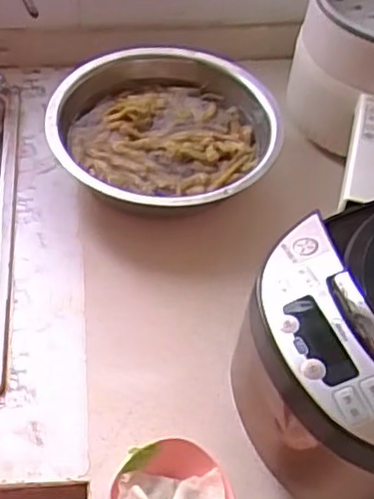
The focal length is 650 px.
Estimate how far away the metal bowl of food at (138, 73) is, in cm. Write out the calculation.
Opposite edges: (44, 127), (282, 127)
Physical size: about 27.3 cm
Size in the image = 282 - 44 = 238 px
Distance = focal length * physical size / size in the image = 650 * 27.3 / 238 = 74.6 cm
